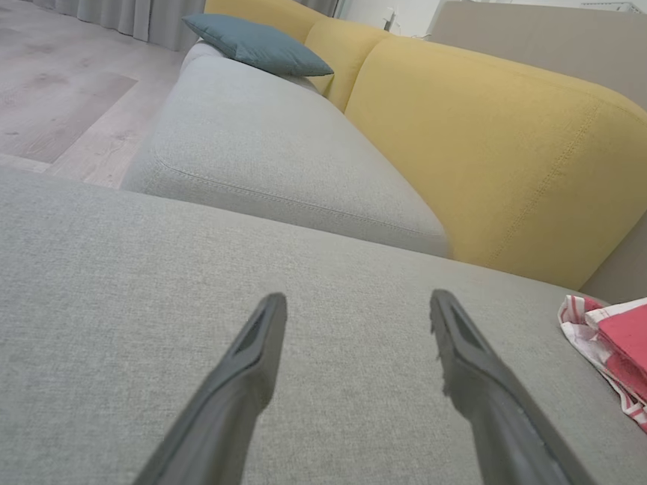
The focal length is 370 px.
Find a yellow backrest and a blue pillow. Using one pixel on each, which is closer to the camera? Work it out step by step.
Yellow backrest: pixel (512, 150), depth ~ 67.7 cm
Blue pillow: pixel (258, 46), depth ~ 141.0 cm
Depths: 67.7 < 141.0
Closer: yellow backrest
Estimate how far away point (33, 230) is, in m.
0.241
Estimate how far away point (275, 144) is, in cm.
64.1
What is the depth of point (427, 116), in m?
0.952
